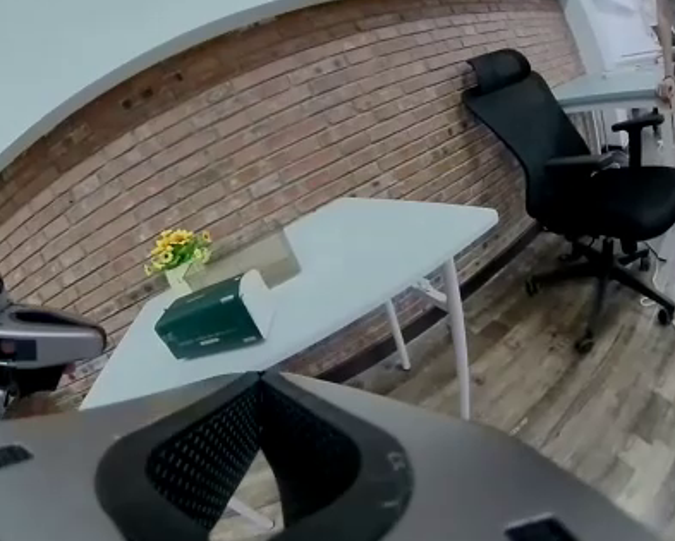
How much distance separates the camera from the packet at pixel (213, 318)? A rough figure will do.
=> I'd estimate 31 centimeters.
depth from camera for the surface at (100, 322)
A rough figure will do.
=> I'd estimate 69 centimeters.
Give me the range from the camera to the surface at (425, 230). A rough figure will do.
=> Roughly 45 centimeters from the viewpoint.
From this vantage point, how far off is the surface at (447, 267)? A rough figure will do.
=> Roughly 55 centimeters.
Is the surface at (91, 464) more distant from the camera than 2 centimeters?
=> yes
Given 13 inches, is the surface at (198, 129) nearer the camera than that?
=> no
